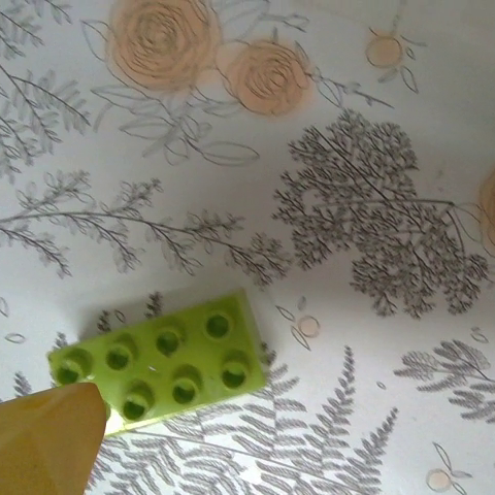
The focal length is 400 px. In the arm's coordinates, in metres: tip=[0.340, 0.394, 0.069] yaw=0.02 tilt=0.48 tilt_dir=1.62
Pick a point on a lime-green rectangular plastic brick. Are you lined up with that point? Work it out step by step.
Lime-green rectangular plastic brick: pixel (164, 366)
Going straight down, the gripper lands at: (304, 352)
Gap right in the picture ≈ -0.044 m
Gap up in the picture ≈ 0.001 m
Picture right, in the arm's axes = (cos(yaw), sin(yaw)) = (cos(0.02), sin(0.02)) = (1.000, 0.020)
Picture up, in the arm's axes = (-sin(yaw), cos(yaw)) = (-0.020, 1.000)
Move = gap right · picture right + gap up · picture up = -0.044 · (1.000, 0.020) + 0.001 · (-0.020, 1.000) = (-0.044, 0.000) m
Target = tip + move = (0.340, 0.394) + (-0.044, 0.000) = (0.296, 0.394) m
Length of the move = √((-0.044)² + 0.000²) = 0.044 m
Lined up (within 0.02 m)? 0.044 ≥ 0.02, so no
